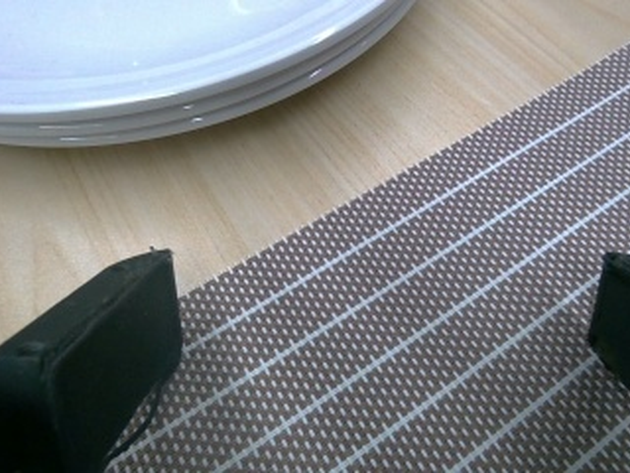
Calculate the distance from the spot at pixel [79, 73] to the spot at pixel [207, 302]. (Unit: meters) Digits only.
0.080
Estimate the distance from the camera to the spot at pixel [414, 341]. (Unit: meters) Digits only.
0.094
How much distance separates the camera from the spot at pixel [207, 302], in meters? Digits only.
0.101
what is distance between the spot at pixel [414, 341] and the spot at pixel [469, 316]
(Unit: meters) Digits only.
0.014
